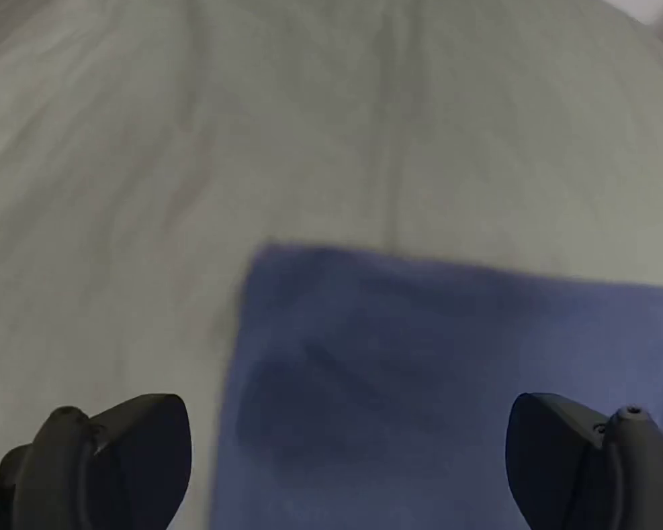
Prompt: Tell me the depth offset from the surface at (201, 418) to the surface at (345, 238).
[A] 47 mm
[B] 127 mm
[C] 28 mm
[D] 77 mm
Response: A

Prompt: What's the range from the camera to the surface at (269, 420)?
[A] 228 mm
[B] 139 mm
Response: B

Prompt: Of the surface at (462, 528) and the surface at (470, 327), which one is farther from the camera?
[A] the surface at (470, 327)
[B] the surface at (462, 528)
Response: A

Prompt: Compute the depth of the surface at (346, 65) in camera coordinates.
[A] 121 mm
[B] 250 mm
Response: B

